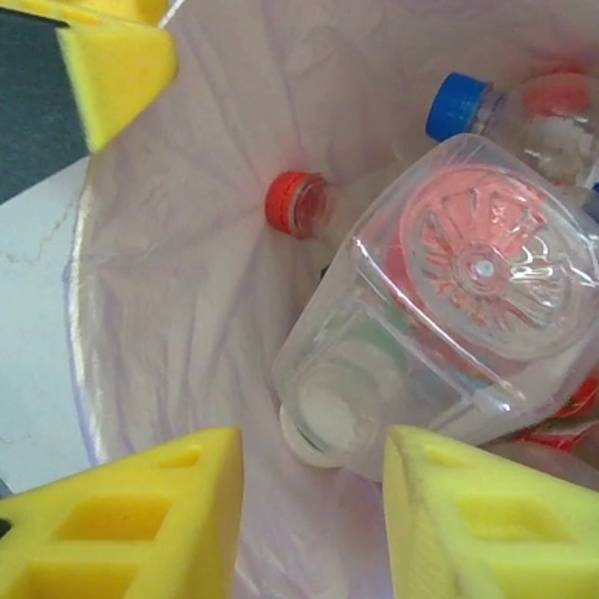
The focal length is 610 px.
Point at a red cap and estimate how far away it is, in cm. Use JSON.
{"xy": [296, 195], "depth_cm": 27.6}
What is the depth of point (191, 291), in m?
0.232
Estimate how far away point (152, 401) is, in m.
0.190
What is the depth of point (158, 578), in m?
0.055
